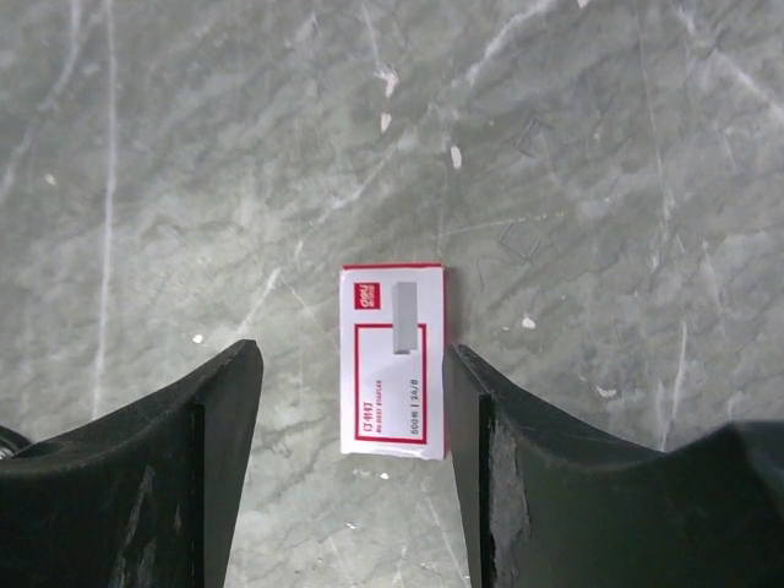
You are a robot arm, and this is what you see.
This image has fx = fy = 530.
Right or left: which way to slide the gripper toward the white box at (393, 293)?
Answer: right
